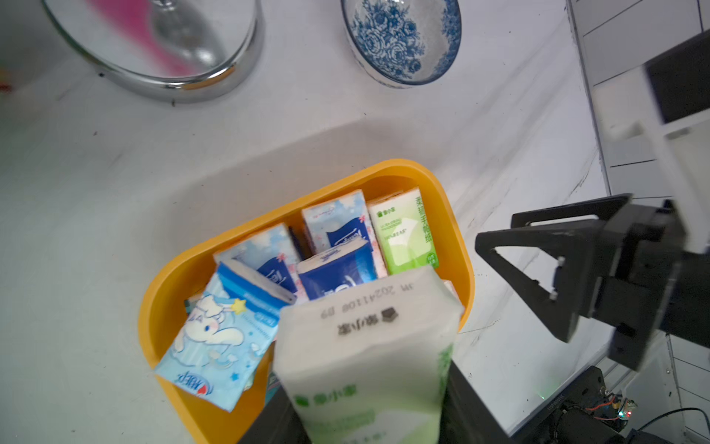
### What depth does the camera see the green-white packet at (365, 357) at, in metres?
Approximately 0.062 metres

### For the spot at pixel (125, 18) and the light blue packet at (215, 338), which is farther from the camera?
The spot at pixel (125, 18)

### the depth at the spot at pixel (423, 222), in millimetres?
Approximately 223 millimetres

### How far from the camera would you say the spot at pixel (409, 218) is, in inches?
Approximately 8.6 inches

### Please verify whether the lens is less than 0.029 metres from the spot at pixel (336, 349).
No

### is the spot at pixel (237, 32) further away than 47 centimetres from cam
No

